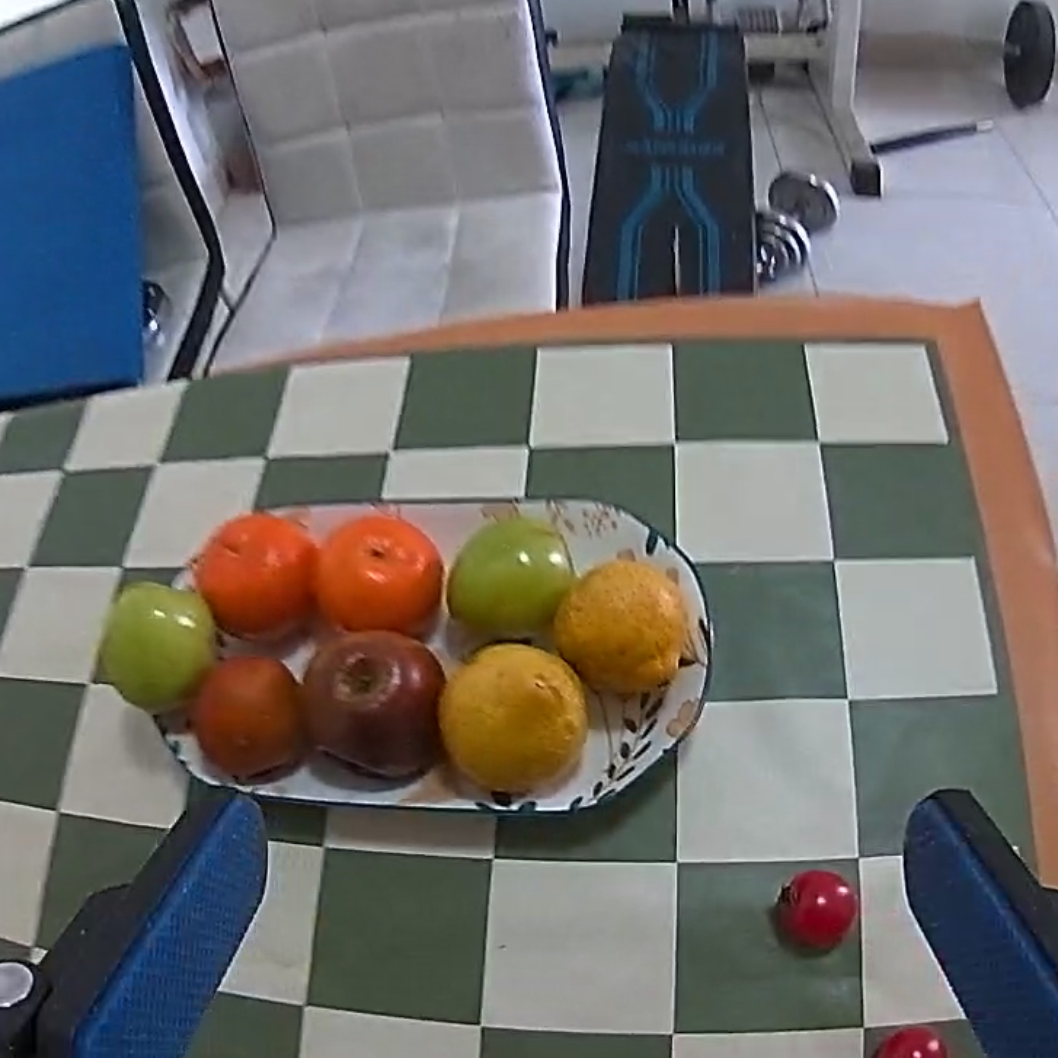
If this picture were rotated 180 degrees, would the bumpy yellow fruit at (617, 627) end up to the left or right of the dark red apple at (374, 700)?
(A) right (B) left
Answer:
B
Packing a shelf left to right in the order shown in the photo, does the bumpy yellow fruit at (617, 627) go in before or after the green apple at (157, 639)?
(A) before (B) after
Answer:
B
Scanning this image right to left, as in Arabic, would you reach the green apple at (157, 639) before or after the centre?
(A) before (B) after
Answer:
B
